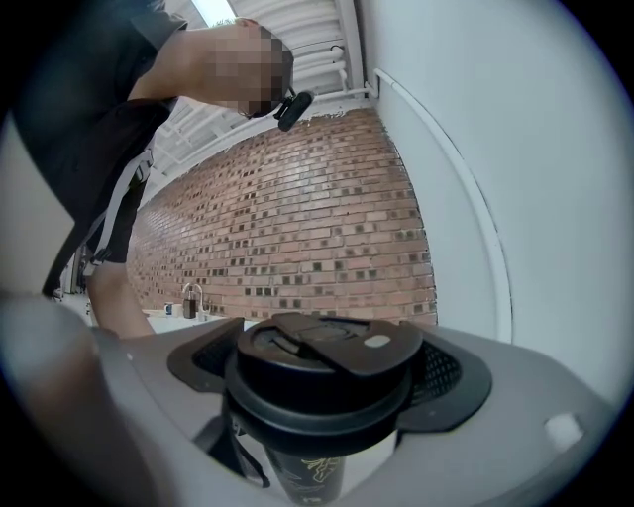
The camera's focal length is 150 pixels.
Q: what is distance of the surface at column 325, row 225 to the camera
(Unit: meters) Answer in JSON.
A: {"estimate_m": 0.79}
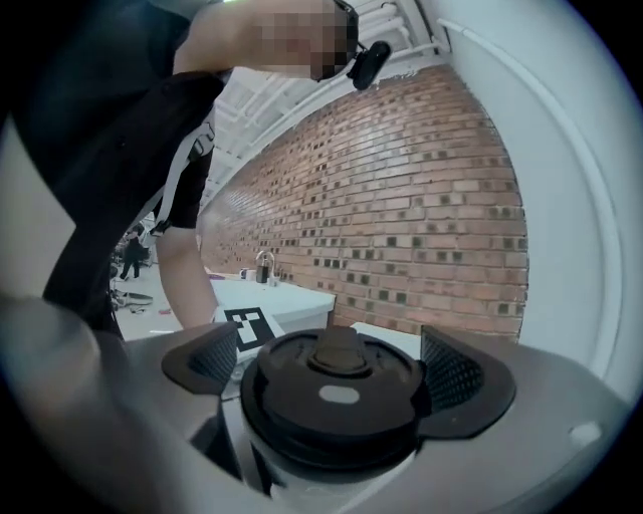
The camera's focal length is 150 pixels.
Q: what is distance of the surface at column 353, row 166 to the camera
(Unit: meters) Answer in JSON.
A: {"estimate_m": 0.81}
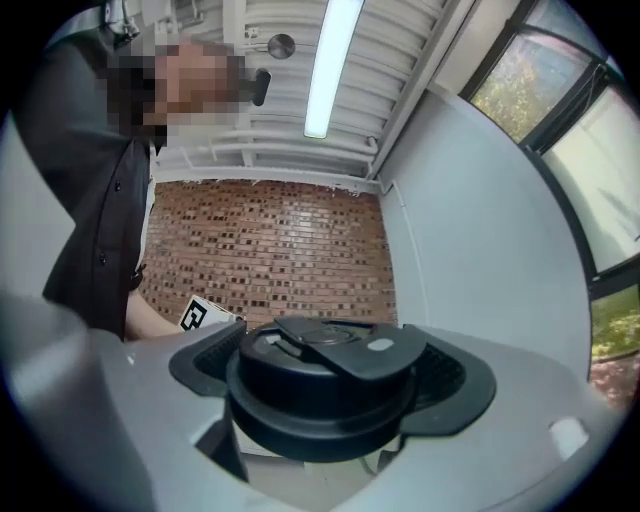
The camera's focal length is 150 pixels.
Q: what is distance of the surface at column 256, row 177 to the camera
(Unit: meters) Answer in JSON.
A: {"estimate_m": 1.59}
